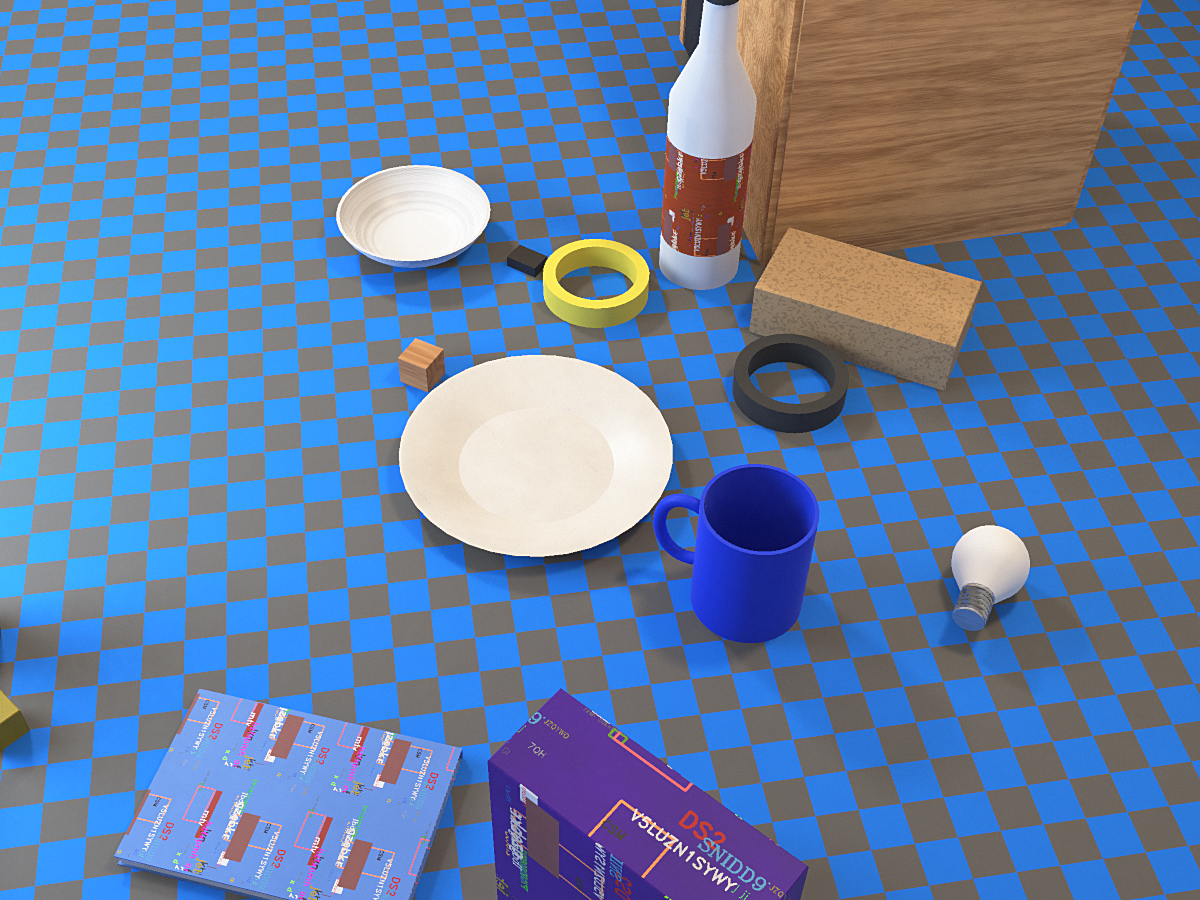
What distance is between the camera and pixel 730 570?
3.451 feet

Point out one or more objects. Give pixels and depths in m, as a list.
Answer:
- plate [535, 455]: 1.229 m

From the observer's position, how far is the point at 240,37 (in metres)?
1.66

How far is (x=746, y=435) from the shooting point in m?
1.25

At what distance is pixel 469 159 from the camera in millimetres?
1513

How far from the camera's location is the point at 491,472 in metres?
1.22

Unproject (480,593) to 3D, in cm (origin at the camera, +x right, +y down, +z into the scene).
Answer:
(-9.3, 11.1, 113.6)

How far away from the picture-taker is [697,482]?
121.7 cm

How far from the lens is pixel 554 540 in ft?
3.79

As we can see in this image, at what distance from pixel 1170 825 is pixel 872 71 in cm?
65.7

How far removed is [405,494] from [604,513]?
165 millimetres

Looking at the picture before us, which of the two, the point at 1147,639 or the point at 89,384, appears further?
the point at 89,384

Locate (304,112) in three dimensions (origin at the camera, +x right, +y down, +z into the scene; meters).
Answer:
(-0.315, -0.360, 1.564)

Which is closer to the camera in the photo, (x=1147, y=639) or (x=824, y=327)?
(x=1147, y=639)

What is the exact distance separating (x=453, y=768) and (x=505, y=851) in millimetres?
161

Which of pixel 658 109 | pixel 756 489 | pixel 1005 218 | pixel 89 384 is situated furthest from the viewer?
pixel 658 109

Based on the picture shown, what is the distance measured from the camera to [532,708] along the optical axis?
1.07 metres

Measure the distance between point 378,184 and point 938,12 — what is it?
553 mm
